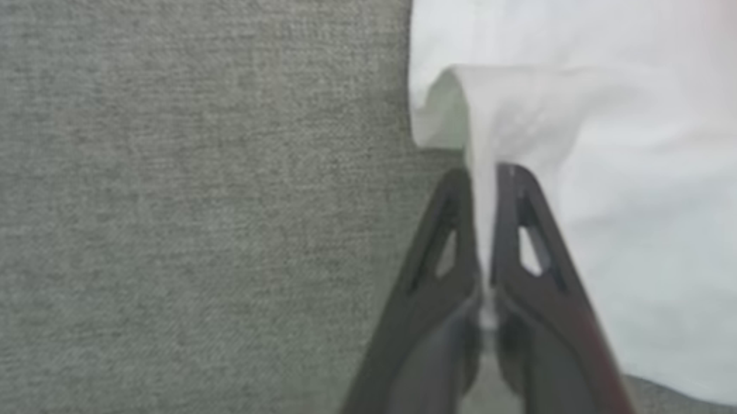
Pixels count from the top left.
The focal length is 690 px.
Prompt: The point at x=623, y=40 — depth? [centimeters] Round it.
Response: Approximately 13 cm

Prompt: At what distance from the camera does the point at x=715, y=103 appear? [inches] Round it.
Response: Approximately 5 in

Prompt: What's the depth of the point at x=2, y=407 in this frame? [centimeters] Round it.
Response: Approximately 14 cm

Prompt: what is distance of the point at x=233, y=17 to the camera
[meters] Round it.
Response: Approximately 0.13 m

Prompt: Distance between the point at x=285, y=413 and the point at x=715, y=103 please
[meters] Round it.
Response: Approximately 0.11 m

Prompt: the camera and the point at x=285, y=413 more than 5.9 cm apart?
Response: Yes

